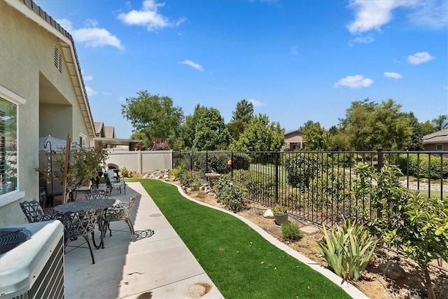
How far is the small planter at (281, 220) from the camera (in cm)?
538.7
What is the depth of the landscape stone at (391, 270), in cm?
322.1
